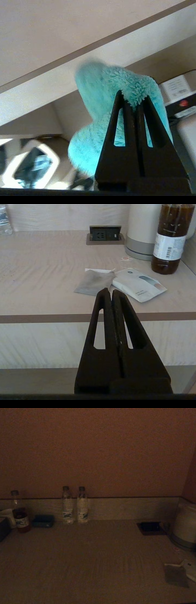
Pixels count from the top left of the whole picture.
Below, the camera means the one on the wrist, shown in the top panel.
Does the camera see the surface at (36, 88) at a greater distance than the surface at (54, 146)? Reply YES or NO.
NO
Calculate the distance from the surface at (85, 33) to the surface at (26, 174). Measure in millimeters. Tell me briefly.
That's roughly 840 millimeters.
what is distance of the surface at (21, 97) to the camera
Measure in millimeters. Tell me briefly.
Its depth is about 344 millimeters.
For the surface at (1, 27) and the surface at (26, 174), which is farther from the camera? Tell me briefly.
The surface at (26, 174) is more distant.
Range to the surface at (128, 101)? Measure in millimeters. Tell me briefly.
Estimated at 112 millimeters.
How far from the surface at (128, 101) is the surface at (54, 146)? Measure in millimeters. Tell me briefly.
753 millimeters or so.
